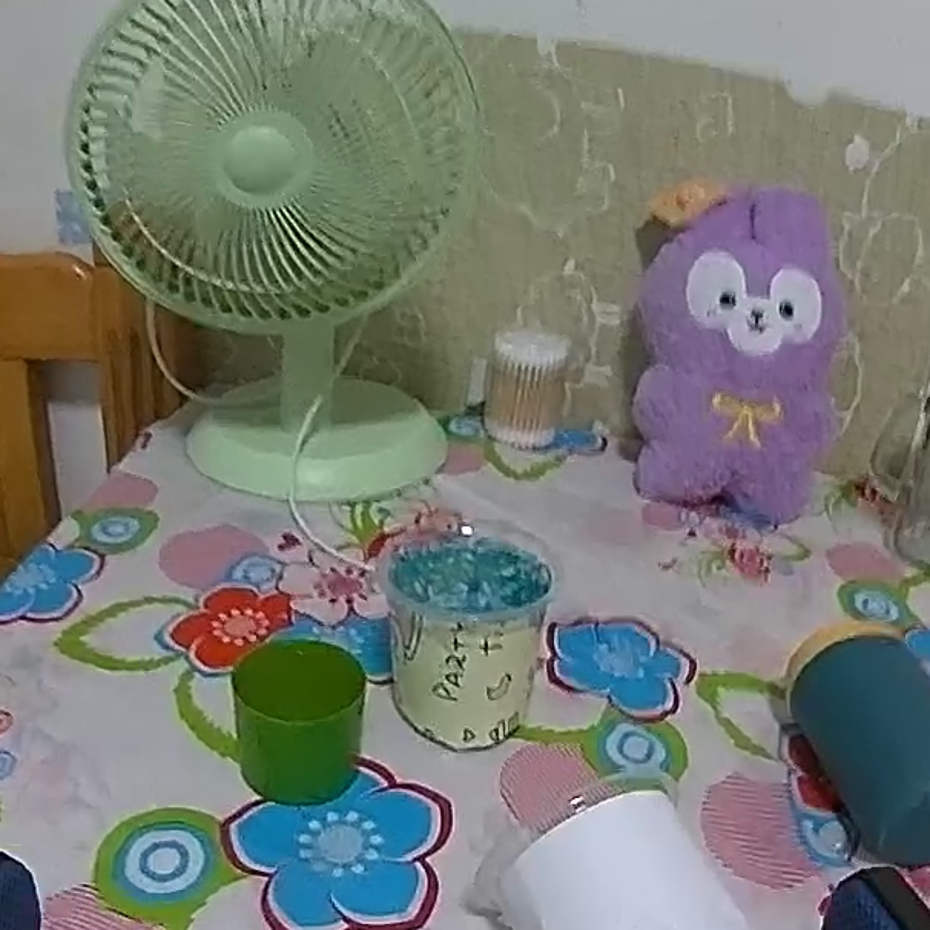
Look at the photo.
Q1. If someone wrongly assumed the purple plush toy at 742,310 and the green cup at 300,692 were equally far from the camera, would they underestimate or overestimate how big the green cup at 300,692 is compared with the purple plush toy at 742,310?
A1. overestimate

Q2. If the rule is 'grab the green cup at 300,692 unless it is farther from the camera than the purple plush toy at 742,310', should the green cup at 300,692 be grabbed?
A2. yes

Q3. Which one would be too big for the other's tight-fitting case, the green cup at 300,692 or the purple plush toy at 742,310?
A3. the purple plush toy

Q4. Suppose this photo were printed on window glass so it reads correctly from indoors. Seen from indoors, is the green desk fan at 273,131 to the left or right of the purple plush toy at 742,310?
A4. left

Q5. If I pad the canvas so the purple plush toy at 742,310 ends up centred, which side needs the extra padding, right or left?
A5. right

Q6. Would it be wrong to call the green cup at 300,692 the smaller one compared with the purple plush toy at 742,310?
A6. no

